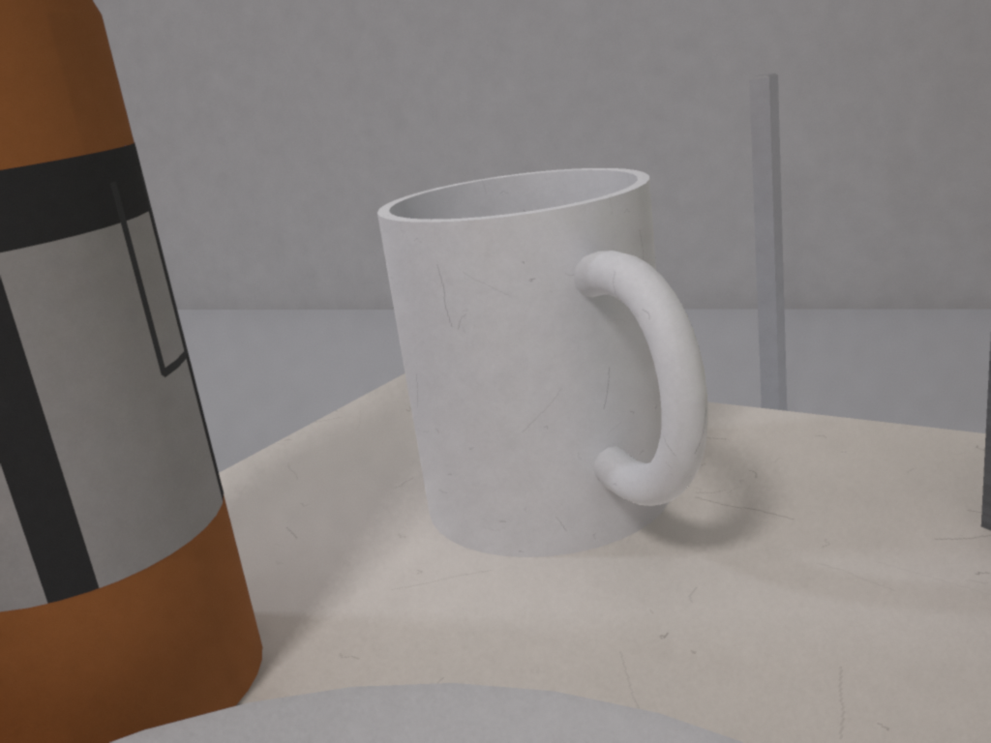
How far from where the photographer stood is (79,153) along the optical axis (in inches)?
6.10

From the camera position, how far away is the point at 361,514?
0.890 ft

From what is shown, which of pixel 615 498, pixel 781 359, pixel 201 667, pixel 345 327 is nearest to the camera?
pixel 201 667

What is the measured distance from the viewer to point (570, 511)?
0.231m

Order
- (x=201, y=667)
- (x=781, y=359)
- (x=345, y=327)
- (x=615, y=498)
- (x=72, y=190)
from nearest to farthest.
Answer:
(x=72, y=190), (x=201, y=667), (x=615, y=498), (x=781, y=359), (x=345, y=327)

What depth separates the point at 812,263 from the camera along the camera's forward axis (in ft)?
9.356

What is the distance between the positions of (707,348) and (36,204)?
8.604 ft

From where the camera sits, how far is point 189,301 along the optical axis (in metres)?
4.030

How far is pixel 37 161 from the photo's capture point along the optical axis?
0.149 m

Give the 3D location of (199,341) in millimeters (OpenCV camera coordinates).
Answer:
(-1133, -117, 3514)

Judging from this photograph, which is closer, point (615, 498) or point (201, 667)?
point (201, 667)

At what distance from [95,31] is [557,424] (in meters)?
0.128

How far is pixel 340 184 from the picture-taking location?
137.11 inches

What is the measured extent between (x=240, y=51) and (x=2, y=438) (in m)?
3.632

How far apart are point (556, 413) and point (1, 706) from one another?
0.130 meters

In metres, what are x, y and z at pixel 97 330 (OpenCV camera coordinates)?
(-0.069, -0.007, 0.160)

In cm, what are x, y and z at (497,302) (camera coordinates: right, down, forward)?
(0.1, -1.6, 21.4)

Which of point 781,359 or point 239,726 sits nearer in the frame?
point 239,726

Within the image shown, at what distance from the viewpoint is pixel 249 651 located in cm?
20.0

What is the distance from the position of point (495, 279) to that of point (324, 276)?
11.619 ft

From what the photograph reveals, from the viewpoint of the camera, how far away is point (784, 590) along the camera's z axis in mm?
208

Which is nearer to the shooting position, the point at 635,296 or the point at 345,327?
the point at 635,296

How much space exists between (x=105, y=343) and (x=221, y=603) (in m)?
0.061
